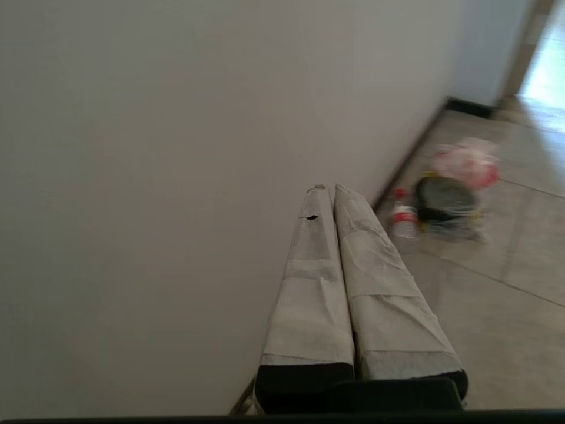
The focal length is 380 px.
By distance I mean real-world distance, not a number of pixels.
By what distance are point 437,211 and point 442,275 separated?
0.599 ft

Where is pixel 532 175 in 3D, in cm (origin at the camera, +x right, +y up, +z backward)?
(76.7, 11.3, -114.9)

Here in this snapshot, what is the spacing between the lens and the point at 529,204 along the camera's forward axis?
106.8 centimetres

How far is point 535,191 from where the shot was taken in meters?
1.088

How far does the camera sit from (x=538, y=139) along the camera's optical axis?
1279 mm

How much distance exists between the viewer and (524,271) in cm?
90.7

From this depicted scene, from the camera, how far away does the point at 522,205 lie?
1.066 meters

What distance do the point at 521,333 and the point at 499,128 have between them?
811 millimetres

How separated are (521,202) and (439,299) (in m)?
0.446

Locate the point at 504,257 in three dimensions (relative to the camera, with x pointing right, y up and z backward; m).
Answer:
(0.556, -0.115, -0.941)

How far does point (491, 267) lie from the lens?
0.922 meters

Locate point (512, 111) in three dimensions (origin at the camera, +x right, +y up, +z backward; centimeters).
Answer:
(85.6, 37.5, -139.7)

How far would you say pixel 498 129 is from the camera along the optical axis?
1.323m

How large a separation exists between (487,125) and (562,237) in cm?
52.7

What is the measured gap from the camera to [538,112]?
1381 millimetres

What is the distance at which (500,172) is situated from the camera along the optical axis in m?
1.164
